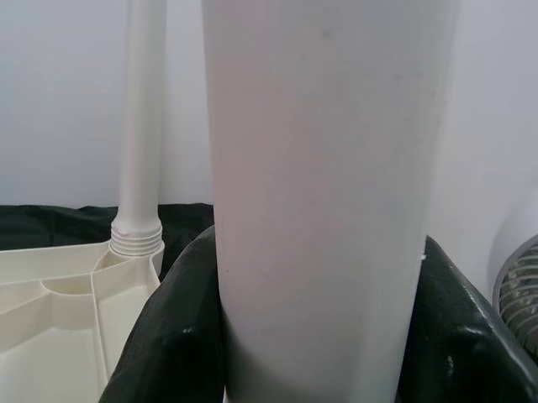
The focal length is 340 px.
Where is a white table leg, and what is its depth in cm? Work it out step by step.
Pixel: (328, 193)
Edge pixels: (215, 201), (427, 201)
Size in pixels = 427 - 215 = 212 px
Real size ≈ 3.5 cm
Depth = focal length × real size / size in pixels = 340 × 3.5 / 212 = 5.6 cm
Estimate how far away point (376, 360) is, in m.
0.059
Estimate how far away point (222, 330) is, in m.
0.062
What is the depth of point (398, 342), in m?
0.060
